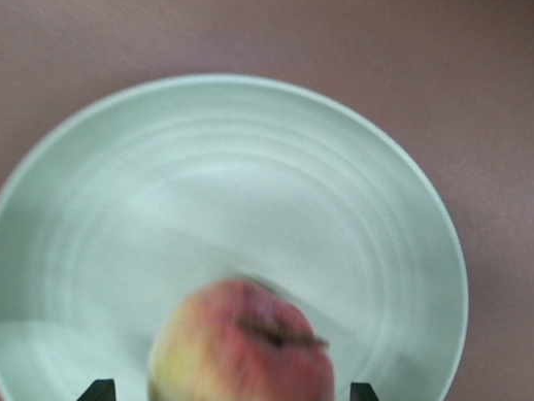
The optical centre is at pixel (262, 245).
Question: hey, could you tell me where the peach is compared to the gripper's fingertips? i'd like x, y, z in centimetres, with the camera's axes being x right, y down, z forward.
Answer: [0.3, -1.4, -1.6]

